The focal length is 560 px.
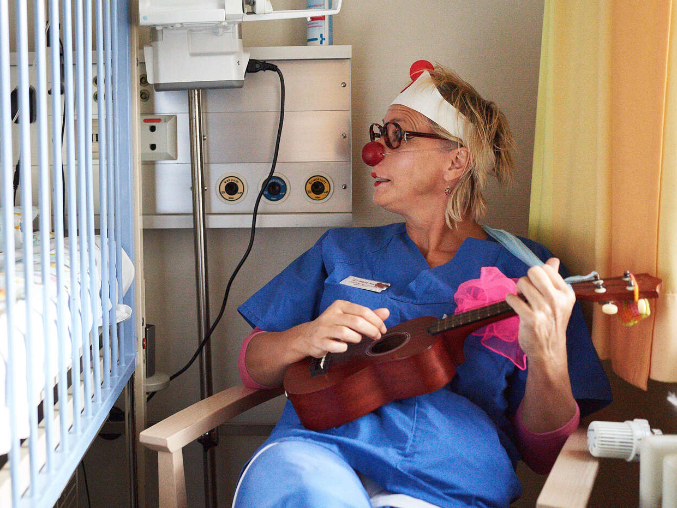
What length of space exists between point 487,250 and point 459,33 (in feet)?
2.56

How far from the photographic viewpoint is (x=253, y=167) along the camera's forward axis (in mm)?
1652

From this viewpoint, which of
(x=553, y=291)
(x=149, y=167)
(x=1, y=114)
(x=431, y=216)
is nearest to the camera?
(x=1, y=114)

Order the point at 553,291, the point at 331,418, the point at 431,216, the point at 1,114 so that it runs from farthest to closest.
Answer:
the point at 431,216, the point at 331,418, the point at 553,291, the point at 1,114

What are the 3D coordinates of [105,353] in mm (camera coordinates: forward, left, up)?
(1134, 473, -203)

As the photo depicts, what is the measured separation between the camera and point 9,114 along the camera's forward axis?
0.67m

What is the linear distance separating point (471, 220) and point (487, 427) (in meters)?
0.54

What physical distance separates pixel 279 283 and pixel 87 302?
19.9 inches

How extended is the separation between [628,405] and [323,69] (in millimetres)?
1218

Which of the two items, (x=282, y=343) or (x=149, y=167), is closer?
(x=282, y=343)

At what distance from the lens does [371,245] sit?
1.41 m

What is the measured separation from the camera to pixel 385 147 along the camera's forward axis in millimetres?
1408

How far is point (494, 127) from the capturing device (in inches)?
55.2

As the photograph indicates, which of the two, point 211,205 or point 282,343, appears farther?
point 211,205

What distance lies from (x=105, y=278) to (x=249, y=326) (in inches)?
29.6

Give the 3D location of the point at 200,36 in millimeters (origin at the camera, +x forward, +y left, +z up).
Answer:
(1410, 348, 549)

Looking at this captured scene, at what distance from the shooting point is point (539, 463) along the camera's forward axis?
1.19 m

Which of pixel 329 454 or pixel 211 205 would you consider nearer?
pixel 329 454

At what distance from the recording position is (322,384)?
3.52ft

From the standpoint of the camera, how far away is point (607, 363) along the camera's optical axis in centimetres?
142

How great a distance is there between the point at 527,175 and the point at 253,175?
0.85 m

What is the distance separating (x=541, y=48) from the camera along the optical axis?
58.5 inches

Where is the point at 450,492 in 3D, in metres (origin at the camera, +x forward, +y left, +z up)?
(1.03, -0.21, -0.44)
